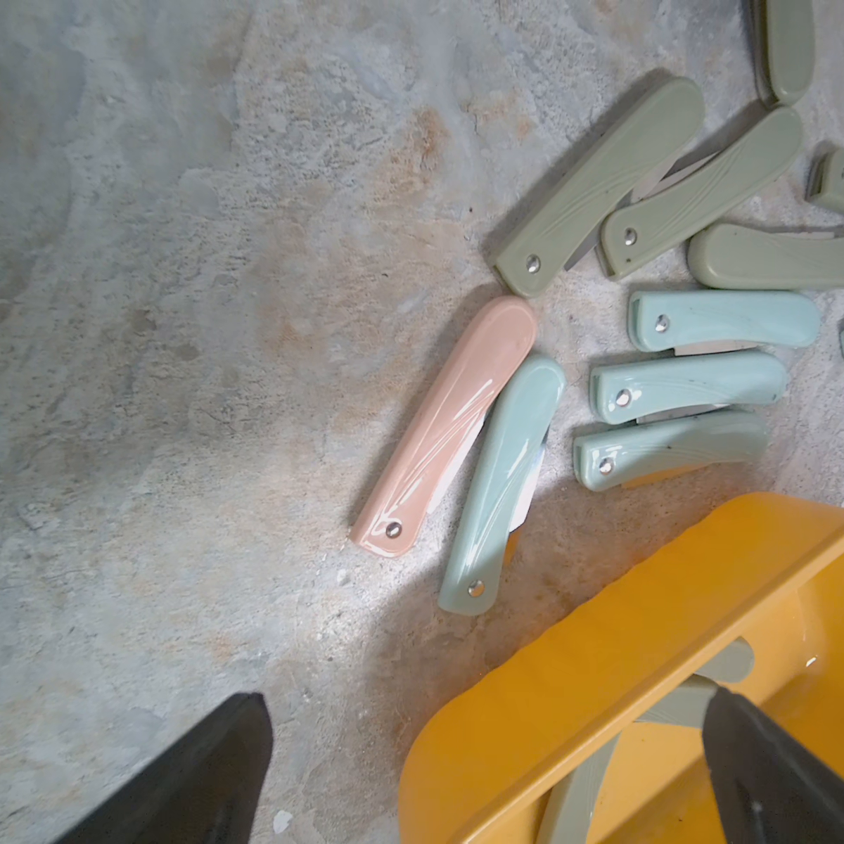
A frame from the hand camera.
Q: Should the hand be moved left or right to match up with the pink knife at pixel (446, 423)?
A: Left.
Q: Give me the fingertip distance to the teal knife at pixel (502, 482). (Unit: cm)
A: 8.6 cm.
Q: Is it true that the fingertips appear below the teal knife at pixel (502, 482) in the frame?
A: Yes.
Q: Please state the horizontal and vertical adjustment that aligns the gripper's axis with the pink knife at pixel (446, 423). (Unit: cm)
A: Left 1.5 cm and up 2.1 cm.
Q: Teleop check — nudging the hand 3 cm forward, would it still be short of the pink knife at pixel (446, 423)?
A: Yes.
